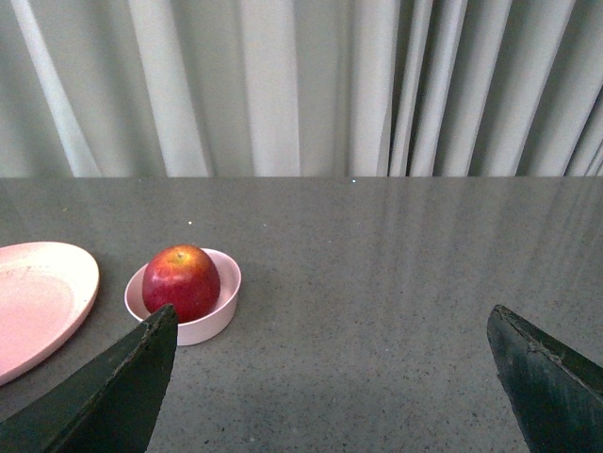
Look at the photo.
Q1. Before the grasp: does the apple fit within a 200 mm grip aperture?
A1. yes

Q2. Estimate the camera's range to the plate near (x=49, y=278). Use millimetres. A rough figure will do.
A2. The plate near (x=49, y=278) sits about 460 mm away.

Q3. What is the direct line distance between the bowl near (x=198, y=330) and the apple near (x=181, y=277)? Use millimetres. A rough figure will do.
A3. 55 mm or so.

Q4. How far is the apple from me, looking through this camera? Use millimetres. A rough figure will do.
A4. It's roughly 364 mm from the lens.

